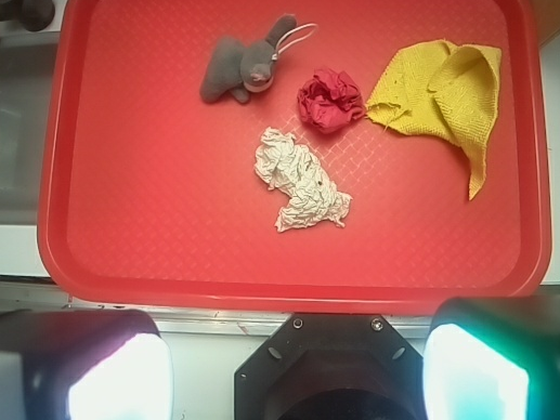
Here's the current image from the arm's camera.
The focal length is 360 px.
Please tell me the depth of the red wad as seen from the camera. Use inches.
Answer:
10.6
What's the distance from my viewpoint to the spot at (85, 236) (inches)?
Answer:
11.8
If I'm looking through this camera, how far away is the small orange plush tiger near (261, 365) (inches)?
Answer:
Not in this picture.
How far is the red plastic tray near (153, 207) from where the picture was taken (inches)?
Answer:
11.7
